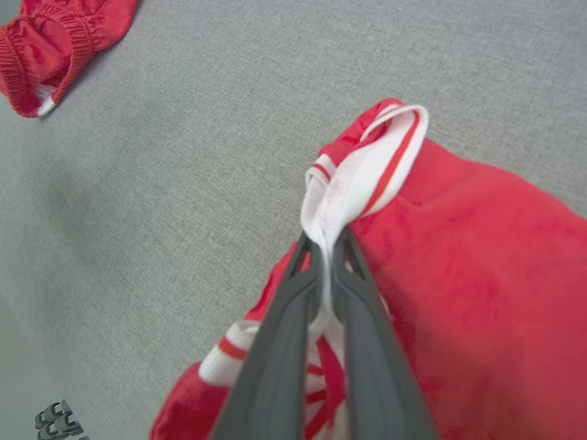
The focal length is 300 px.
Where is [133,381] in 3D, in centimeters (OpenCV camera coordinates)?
(-9.6, 9.7, 18.8)

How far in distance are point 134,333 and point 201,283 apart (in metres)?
0.058

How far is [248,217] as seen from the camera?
175mm

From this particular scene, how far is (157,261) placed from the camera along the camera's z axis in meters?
0.197

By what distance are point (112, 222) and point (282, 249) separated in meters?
0.137

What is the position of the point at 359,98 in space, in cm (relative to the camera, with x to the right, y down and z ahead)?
(3.8, -7.1, 16.8)

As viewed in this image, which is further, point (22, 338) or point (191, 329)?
point (22, 338)

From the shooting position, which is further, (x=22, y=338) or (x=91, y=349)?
(x=22, y=338)

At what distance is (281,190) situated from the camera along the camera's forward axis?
17.1 cm

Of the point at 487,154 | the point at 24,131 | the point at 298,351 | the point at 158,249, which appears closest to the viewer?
the point at 298,351

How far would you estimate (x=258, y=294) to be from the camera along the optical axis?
161 millimetres

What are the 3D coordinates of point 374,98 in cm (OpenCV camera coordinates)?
(4.6, -7.0, 16.5)

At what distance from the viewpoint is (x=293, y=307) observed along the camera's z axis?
0.076 metres

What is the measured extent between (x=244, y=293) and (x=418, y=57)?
0.546ft

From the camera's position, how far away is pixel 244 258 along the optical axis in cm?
17.0

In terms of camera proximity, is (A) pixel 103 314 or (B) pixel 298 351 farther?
(A) pixel 103 314

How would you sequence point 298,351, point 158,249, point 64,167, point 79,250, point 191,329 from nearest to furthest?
point 298,351
point 191,329
point 158,249
point 79,250
point 64,167

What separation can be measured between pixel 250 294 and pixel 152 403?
8.9cm

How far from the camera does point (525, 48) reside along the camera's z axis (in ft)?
0.466

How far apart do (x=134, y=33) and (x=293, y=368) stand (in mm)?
330

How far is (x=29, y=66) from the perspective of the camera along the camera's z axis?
27.3cm

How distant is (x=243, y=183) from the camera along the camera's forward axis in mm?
183

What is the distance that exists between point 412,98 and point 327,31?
0.082m
